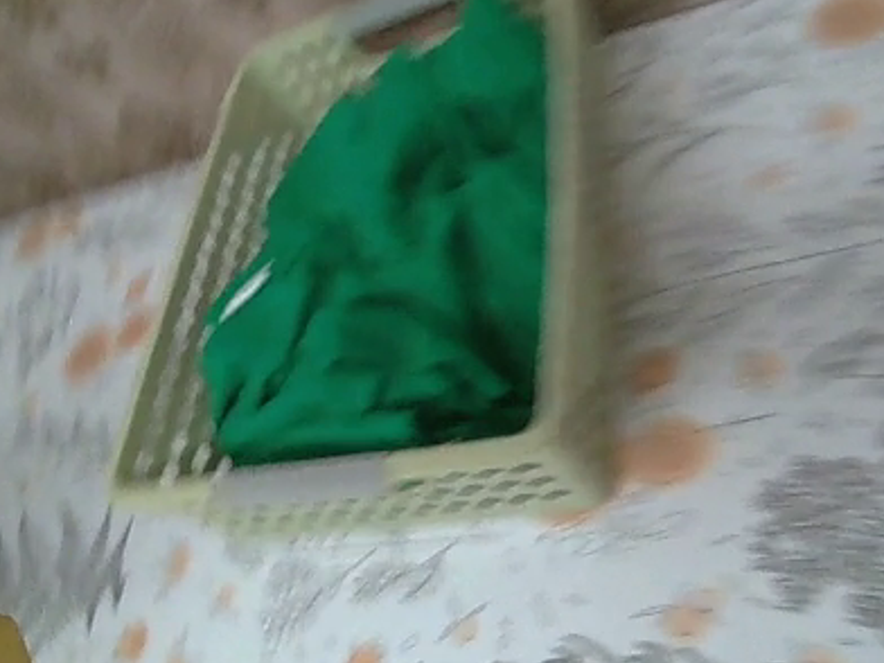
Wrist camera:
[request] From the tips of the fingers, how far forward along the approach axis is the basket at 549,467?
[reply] 19.0 centimetres
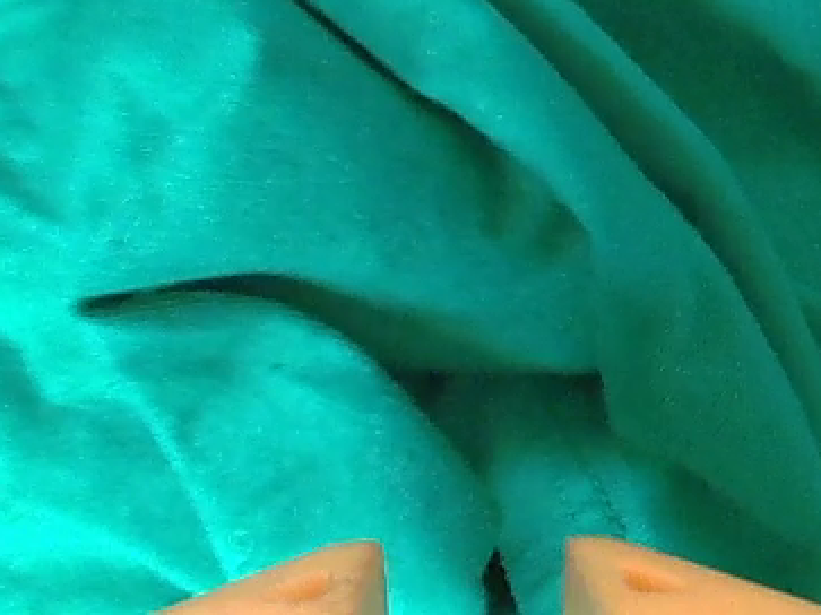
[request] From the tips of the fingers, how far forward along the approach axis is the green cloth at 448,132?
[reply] 4.7 centimetres
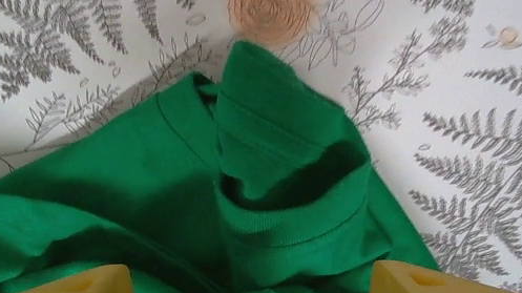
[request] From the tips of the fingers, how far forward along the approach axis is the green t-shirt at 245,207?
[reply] 6.0 centimetres
